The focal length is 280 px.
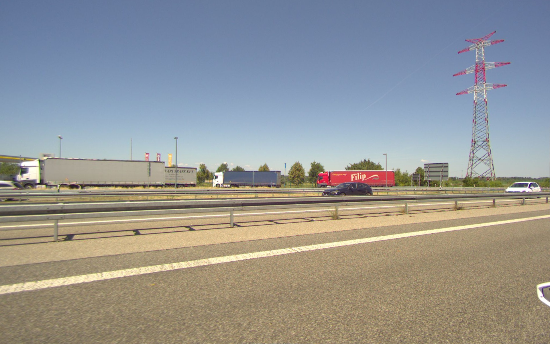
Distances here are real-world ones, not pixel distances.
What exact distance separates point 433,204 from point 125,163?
36.7 metres

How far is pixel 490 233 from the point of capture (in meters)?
7.45

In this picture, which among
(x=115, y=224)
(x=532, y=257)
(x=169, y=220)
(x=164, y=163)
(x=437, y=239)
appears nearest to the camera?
(x=532, y=257)

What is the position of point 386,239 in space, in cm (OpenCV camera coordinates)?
(252, 145, 651)

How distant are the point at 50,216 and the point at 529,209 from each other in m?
18.2

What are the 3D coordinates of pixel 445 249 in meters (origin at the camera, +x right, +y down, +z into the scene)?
(3.46, 1.50, 5.79)

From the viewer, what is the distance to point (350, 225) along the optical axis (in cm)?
824

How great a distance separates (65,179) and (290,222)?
37632 millimetres

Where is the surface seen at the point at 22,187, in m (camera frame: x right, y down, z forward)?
(-20.88, 1.08, 23.09)

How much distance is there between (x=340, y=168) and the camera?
61769 millimetres

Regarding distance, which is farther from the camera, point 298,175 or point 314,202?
point 298,175

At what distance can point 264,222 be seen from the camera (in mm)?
8467

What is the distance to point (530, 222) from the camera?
971 centimetres

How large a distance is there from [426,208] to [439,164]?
40.4 meters

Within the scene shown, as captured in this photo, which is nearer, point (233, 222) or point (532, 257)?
point (532, 257)

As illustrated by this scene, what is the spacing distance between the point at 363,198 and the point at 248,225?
4.84 m

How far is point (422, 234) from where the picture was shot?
287 inches

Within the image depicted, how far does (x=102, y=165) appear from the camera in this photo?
3670 centimetres

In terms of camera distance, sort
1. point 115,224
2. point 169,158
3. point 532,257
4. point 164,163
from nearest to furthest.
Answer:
1. point 532,257
2. point 115,224
3. point 164,163
4. point 169,158

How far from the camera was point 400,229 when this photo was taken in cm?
777

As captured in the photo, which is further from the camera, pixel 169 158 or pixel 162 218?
pixel 169 158

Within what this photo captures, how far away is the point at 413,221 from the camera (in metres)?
9.21

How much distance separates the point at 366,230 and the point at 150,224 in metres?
5.93
